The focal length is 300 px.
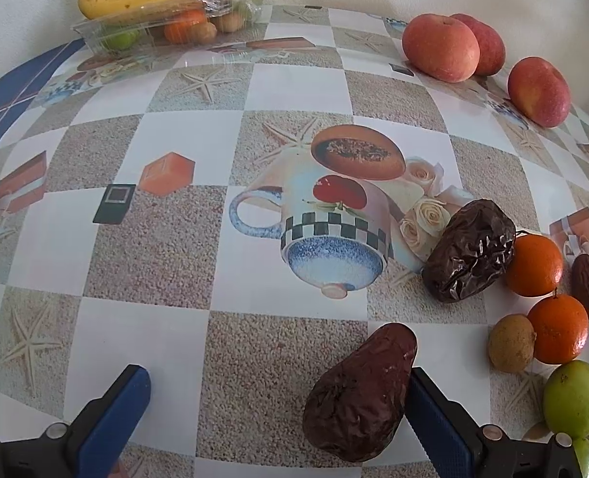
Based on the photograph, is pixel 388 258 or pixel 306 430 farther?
pixel 388 258

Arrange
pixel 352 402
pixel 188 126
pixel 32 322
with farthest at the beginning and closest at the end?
pixel 188 126 → pixel 32 322 → pixel 352 402

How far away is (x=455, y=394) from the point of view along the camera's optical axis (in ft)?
0.351

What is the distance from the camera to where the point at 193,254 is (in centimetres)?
12.9

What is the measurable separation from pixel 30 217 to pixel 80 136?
69 millimetres

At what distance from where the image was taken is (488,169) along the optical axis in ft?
0.554

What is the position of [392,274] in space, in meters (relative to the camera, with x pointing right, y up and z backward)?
(0.046, -0.015, -0.132)

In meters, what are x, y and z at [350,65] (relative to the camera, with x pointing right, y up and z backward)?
(0.048, 0.143, -0.212)

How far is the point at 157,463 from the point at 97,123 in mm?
214

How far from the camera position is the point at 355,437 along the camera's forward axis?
0.073 metres

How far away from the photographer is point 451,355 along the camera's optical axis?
0.116m

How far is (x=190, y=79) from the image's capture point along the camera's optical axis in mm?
192

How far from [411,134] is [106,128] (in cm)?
20.2

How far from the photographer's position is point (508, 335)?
103 millimetres

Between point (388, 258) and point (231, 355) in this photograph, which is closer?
point (231, 355)

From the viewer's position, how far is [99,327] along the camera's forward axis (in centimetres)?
10.9
